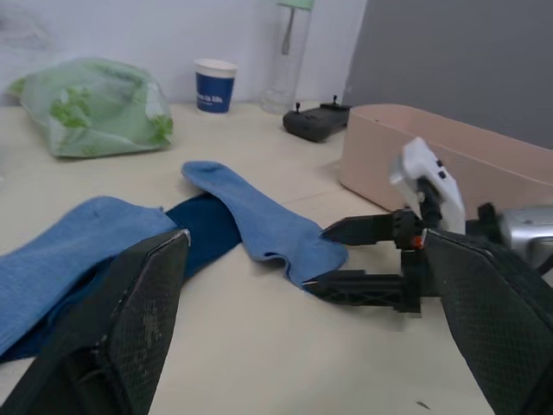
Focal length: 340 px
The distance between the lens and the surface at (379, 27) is 84.1 cm.
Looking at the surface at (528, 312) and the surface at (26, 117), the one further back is the surface at (26, 117).
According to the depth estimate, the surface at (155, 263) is 7.6 cm from the camera.
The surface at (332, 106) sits 74.0 cm from the camera.
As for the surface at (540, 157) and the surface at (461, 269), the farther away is the surface at (540, 157).
